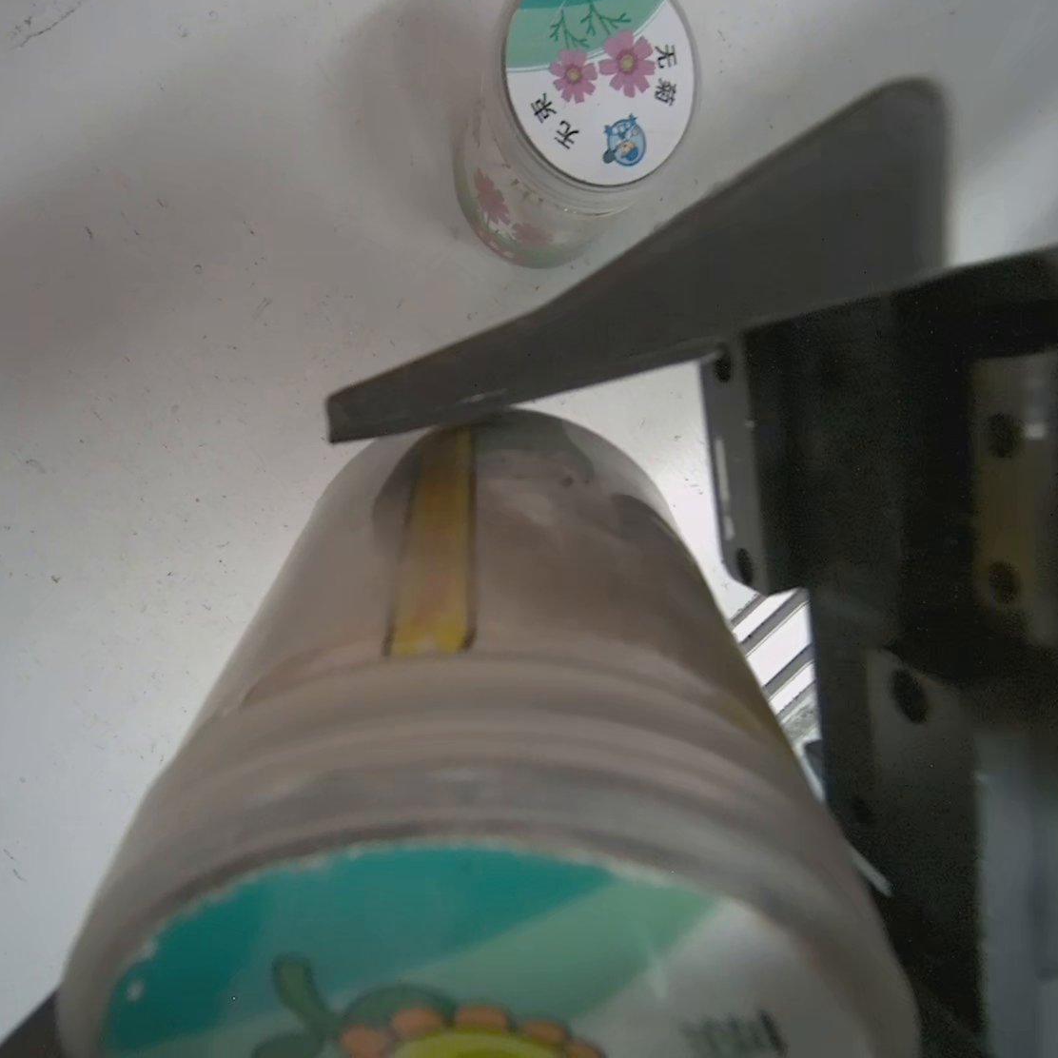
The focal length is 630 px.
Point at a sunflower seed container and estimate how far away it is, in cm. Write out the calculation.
Pixel: (588, 96)
Edge pixels: (483, 80), (680, 143)
Apparent size = √((680 - 483)² + (143 - 80)²) = 207 px
Real size ≈ 7.6 cm
Distance from the camera = focal length × real size / apparent size = 630 × 7.6 / 207 = 23.1 cm
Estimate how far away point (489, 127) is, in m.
0.25
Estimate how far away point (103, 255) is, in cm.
28.2
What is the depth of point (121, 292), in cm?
28.5
